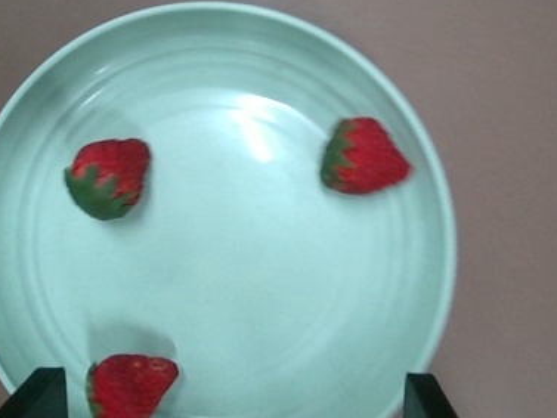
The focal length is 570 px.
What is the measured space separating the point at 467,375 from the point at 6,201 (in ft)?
0.70

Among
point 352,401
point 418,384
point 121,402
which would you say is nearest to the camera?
point 418,384

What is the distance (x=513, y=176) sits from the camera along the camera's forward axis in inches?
9.94

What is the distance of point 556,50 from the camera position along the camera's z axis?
24.8 cm

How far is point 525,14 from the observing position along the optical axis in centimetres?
24.7

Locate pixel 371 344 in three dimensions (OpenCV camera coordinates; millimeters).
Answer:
(40, 58, 247)

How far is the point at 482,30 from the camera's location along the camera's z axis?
0.25m

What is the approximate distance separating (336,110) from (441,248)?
0.236 ft

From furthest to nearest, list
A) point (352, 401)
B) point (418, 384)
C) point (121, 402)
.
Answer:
point (352, 401), point (121, 402), point (418, 384)

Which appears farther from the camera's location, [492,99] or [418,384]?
[492,99]

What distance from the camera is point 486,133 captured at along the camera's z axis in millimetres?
251

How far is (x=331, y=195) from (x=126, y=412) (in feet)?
0.39

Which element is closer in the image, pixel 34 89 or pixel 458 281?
pixel 34 89

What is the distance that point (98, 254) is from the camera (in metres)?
0.25

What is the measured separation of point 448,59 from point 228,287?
13.9 cm

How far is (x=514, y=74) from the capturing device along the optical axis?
249 mm

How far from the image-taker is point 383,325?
9.70 inches

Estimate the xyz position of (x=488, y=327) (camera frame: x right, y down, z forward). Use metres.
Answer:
(0.093, 0.053, 0.257)

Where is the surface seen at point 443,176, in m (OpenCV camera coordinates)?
(0.073, -0.014, 0.253)

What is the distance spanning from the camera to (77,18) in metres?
0.25

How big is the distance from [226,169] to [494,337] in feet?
0.46

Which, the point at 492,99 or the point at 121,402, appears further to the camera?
the point at 492,99

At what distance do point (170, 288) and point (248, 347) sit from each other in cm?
4.3
